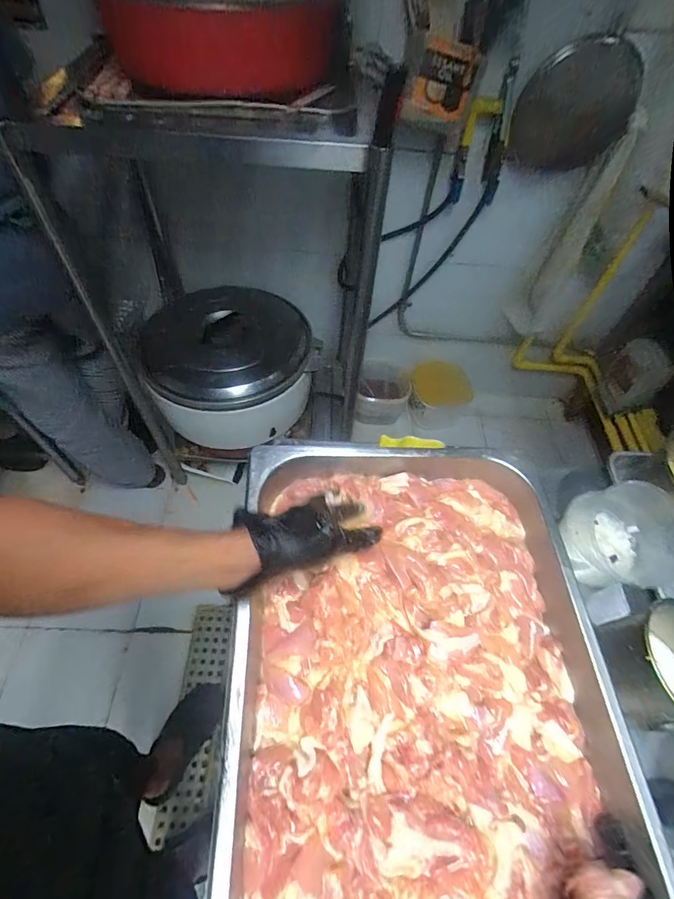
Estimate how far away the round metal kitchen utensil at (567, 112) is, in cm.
90.9
